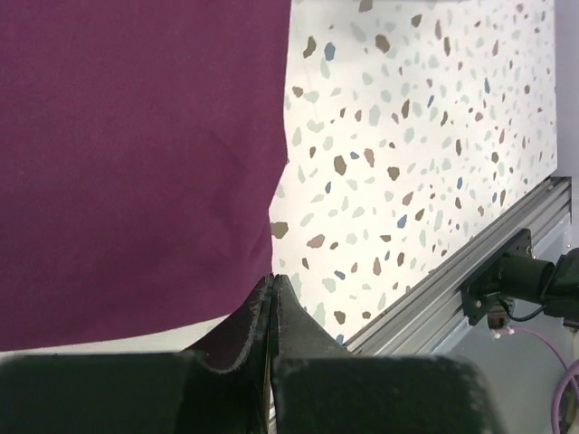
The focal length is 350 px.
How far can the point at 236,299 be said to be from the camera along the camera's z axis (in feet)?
0.845

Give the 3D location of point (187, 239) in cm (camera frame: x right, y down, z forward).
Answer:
(-7.2, 1.3, 23.7)

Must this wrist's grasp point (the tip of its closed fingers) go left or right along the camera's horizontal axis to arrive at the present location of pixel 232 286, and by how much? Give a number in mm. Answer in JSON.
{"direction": "left", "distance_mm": 38}

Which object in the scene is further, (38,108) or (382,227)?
(382,227)

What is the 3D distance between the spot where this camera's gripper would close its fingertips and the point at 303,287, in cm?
17.4

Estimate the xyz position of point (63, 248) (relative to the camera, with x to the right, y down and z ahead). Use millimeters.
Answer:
(-131, 16, 198)

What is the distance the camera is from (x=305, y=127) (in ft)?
0.981

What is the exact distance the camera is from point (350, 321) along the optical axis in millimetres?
360

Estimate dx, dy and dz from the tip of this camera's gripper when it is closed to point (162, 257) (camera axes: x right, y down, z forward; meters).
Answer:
(-0.078, 0.000, 0.080)

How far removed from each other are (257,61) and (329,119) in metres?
0.085

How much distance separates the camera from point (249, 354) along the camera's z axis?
7.0 cm

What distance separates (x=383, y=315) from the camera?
391 mm

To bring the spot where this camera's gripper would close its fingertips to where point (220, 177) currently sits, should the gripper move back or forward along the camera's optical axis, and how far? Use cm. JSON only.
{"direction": "forward", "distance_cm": 9.7}

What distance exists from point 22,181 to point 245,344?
17.9 cm

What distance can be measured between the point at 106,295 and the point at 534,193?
0.660 meters

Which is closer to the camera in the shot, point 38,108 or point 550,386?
point 38,108

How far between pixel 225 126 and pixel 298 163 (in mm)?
75

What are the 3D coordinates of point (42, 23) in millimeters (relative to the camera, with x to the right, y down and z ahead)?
(-135, -105, 186)

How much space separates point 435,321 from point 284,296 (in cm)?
40.2

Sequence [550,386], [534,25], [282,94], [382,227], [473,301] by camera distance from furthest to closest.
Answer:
1. [550,386]
2. [534,25]
3. [473,301]
4. [382,227]
5. [282,94]

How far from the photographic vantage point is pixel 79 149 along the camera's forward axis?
199mm

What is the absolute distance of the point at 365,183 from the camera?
350 mm

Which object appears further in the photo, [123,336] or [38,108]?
[123,336]

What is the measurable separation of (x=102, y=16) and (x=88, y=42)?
1.8 centimetres

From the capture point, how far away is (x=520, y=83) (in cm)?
52.1

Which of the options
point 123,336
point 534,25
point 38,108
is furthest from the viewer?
point 534,25

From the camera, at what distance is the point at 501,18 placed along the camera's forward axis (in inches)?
18.44
